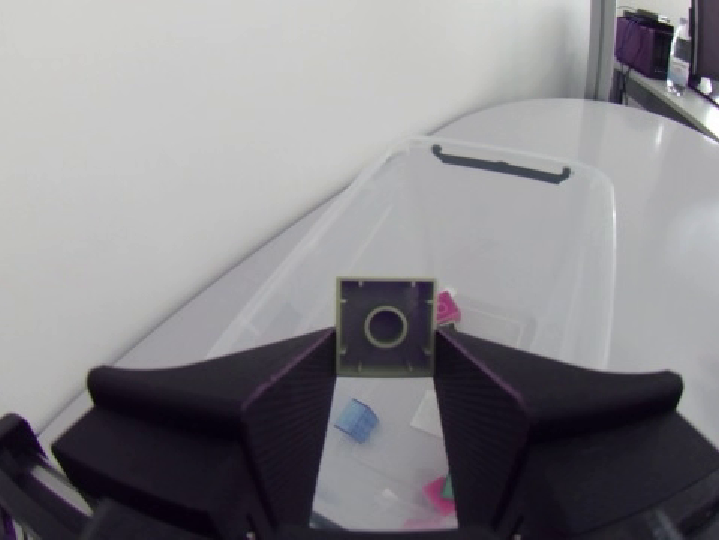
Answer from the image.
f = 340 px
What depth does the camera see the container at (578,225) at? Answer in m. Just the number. 0.234
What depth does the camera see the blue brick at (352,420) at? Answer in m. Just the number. 0.273
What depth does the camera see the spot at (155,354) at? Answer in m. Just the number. 0.399
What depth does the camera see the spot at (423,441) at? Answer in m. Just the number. 0.275
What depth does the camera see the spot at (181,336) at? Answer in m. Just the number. 0.412
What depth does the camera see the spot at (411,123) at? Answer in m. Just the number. 0.596
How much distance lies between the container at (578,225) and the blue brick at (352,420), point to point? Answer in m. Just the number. 0.250
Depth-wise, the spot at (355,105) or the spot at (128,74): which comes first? spot at (128,74)
